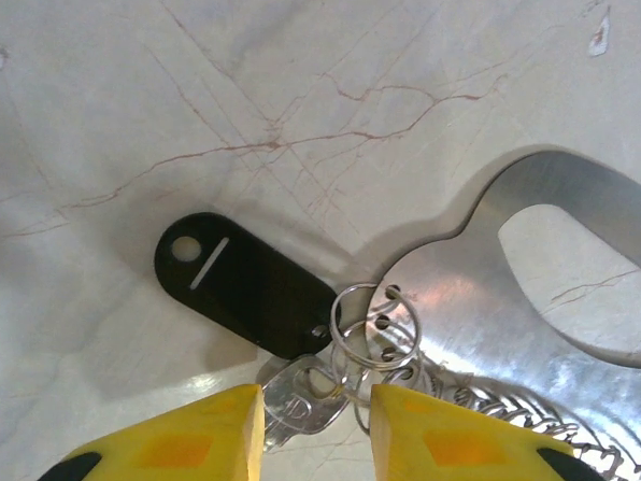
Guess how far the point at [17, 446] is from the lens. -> The point at [17, 446] appears at a camera distance of 4 in.
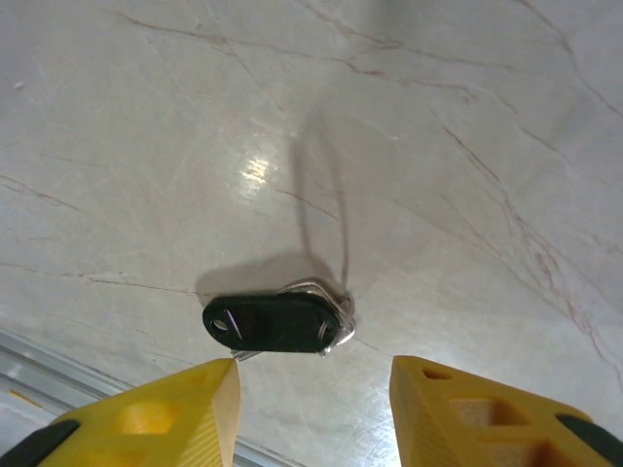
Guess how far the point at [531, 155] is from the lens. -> The point at [531, 155] appears at a camera distance of 3 in.
